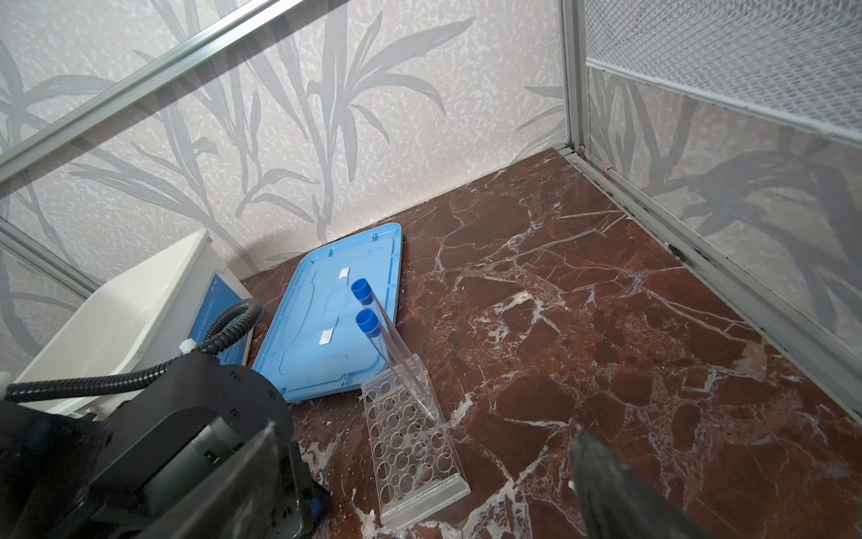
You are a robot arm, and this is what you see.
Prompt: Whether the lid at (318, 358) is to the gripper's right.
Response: No.

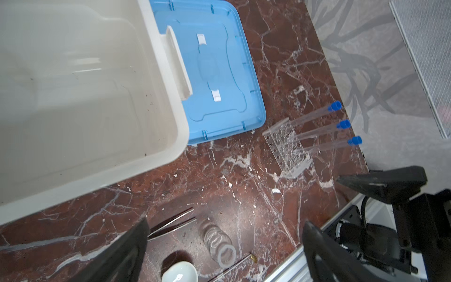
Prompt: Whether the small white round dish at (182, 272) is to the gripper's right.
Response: No.

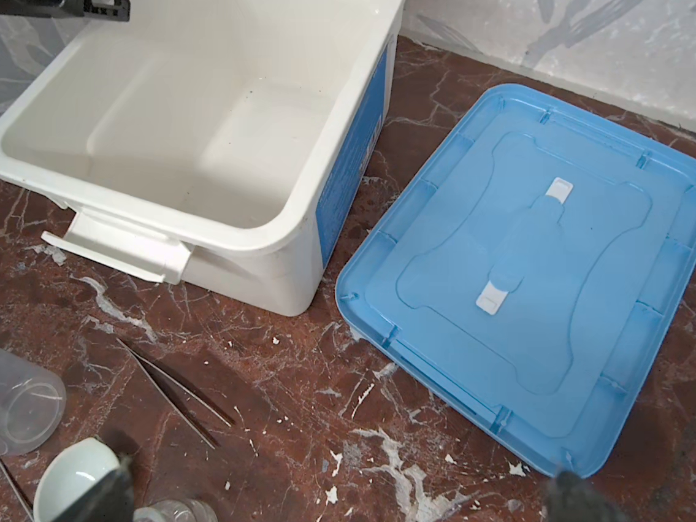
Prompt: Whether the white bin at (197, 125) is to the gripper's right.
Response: No.

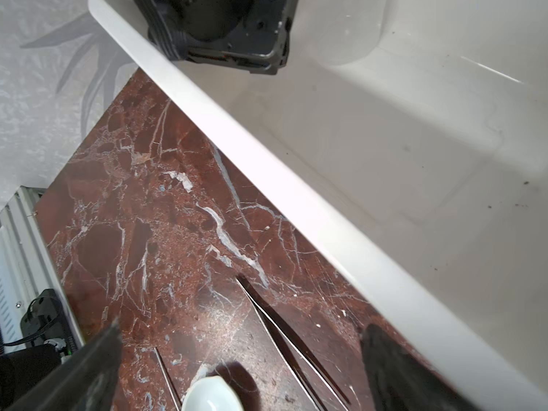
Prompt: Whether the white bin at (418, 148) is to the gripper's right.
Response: Yes.

